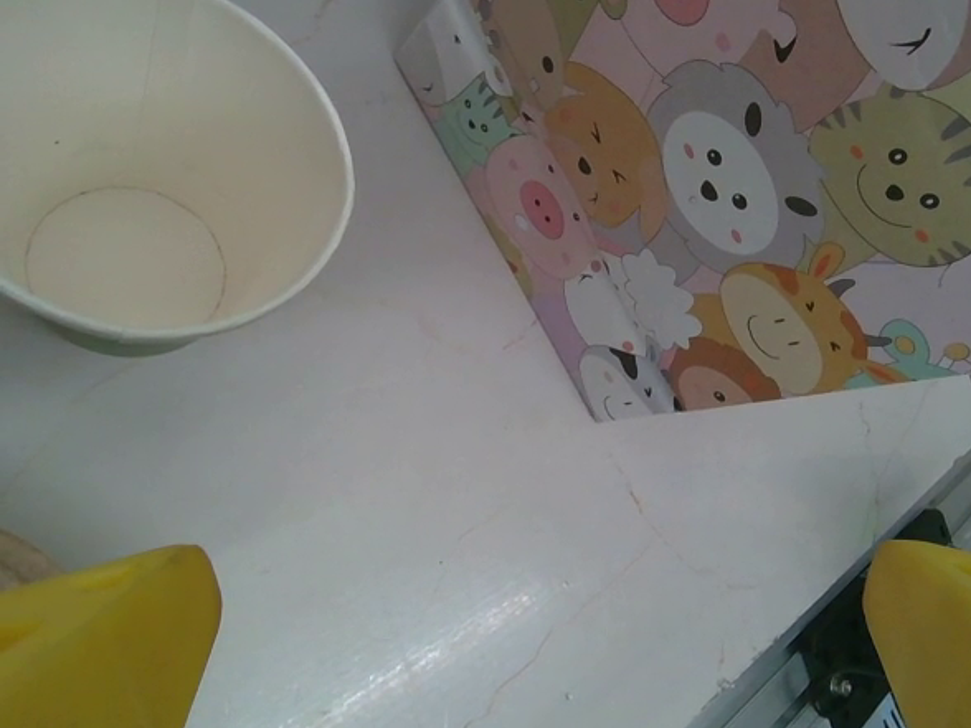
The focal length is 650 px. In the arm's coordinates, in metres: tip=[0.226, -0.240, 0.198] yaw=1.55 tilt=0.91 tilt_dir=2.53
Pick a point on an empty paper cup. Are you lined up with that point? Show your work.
Empty paper cup: at (147, 189)
Spot straight below the gripper: (253, 540)
Offset right in the image ≈ -0.052 m
Offset up in the image ≈ 0.125 m
Image right, in the arm's axes = (cos(yaw), sin(yaw)) = (cos(1.55), sin(1.55)) = (0.021, 1.000)
Image up, in the arm's axes = (-sin(yaw), cos(yaw)) = (-1.000, 0.021)
Move = offset right × image right + offset up × image up = -0.052 × (0.021, 1.000) + 0.125 × (-1.000, 0.021) = (-0.126, -0.049) m
New position = tip + move = (0.226, -0.240) + (-0.126, -0.049) = (0.100, -0.289) m
Distance to move = √((-0.126)² + (-0.049)²) = 0.135 m
Lined up (within 0.02 m)? 0.135 ≥ 0.02, so no
